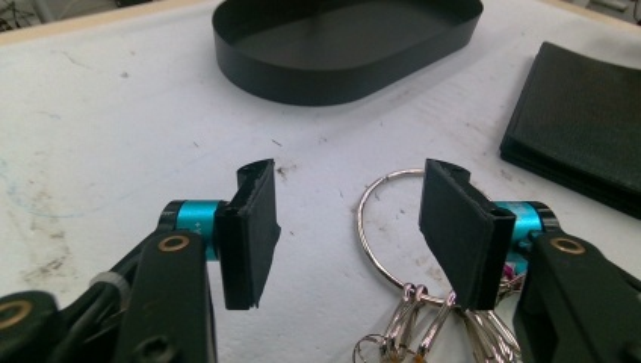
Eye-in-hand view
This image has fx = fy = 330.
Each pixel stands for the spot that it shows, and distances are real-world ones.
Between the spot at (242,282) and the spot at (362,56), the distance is 0.27 meters.
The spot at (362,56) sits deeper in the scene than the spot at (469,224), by 0.22 meters.
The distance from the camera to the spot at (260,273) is 0.09 meters.
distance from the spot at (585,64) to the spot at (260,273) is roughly 0.36 meters
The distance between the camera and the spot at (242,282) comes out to 0.08 meters.
